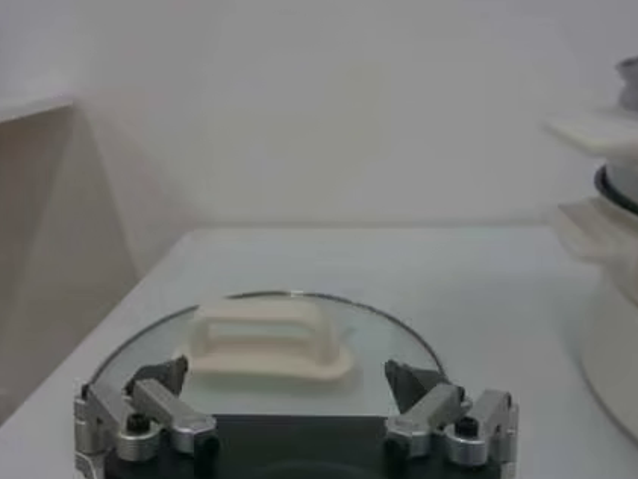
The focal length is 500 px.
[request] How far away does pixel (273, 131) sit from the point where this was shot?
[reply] It's 66.3 centimetres away.
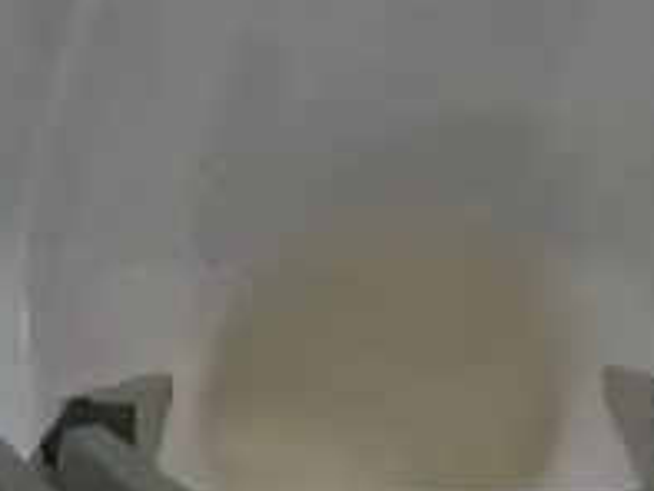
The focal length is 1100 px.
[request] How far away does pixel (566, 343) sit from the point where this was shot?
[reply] It's 24.6 centimetres away.
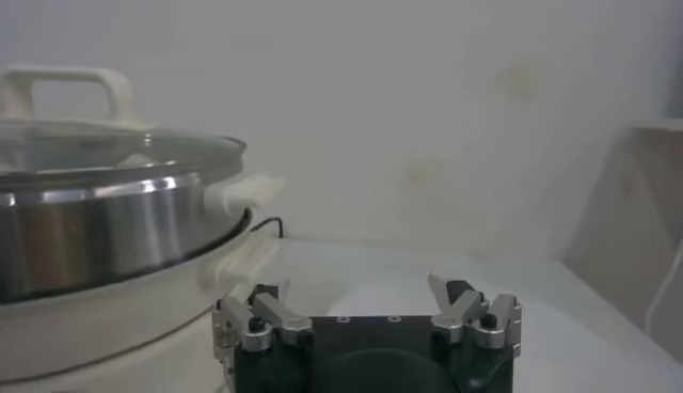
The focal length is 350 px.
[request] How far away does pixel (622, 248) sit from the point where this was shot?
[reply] It's 64.7 centimetres away.
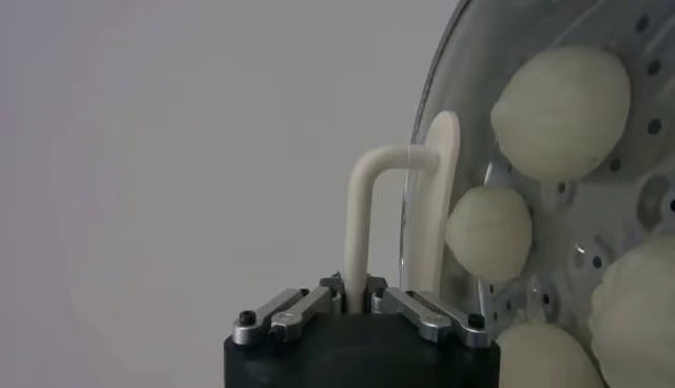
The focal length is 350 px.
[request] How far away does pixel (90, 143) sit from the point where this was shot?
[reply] It's 53.0 centimetres away.
